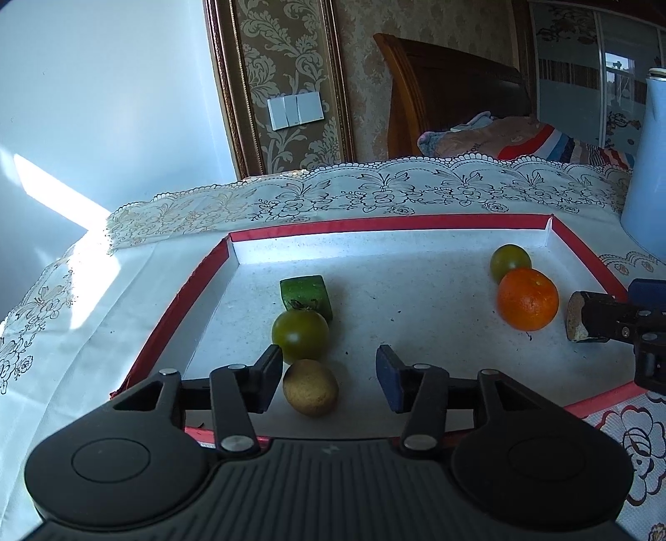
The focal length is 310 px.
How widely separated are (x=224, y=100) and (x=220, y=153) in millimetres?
143

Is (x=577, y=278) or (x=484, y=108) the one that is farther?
(x=484, y=108)

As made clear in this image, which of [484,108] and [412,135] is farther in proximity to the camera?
[484,108]

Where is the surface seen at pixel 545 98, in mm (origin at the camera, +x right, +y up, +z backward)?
(2267, 1861, -2261)

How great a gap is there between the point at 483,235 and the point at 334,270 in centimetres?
13.7

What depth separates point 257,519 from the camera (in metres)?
0.039

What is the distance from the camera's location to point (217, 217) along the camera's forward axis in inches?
16.23

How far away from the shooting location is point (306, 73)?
74.7 centimetres

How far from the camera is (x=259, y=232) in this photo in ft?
0.902

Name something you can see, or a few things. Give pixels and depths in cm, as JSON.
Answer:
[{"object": "green cucumber chunk", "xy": [306, 294], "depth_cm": 19.5}, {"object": "green tomato", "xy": [300, 335], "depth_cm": 17.0}, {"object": "red-rimmed white tray", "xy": [400, 223], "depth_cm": 26.1}, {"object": "tan kiwi", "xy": [310, 387], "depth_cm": 14.5}]

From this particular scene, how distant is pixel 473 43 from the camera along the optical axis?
1286 millimetres

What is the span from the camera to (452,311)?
0.205 metres

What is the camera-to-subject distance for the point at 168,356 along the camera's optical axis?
0.181 m

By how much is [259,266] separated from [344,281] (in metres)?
0.083

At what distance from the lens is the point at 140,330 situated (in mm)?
228

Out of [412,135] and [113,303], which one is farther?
[412,135]

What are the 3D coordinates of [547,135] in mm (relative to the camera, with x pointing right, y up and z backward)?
(1135, 736, -1203)

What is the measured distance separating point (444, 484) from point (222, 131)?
0.798m
